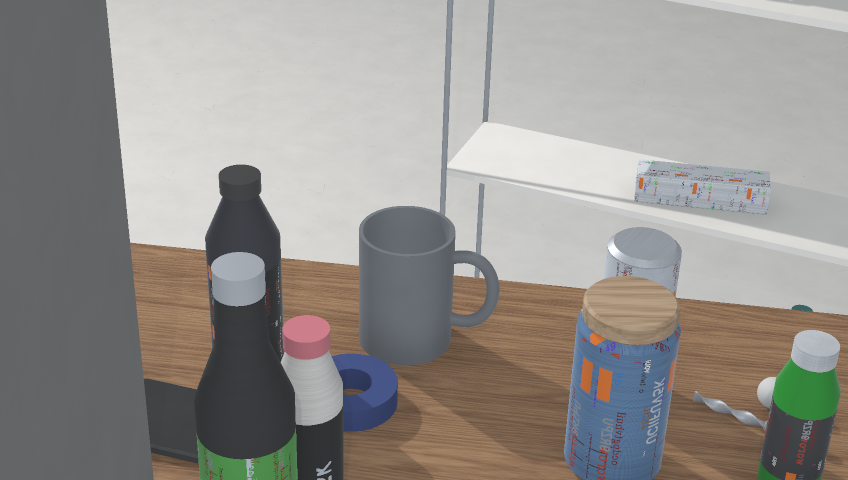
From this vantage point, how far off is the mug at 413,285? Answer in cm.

106.9

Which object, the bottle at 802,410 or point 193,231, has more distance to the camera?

point 193,231

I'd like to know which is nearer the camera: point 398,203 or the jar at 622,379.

jar at 622,379

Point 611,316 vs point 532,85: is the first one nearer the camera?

yes

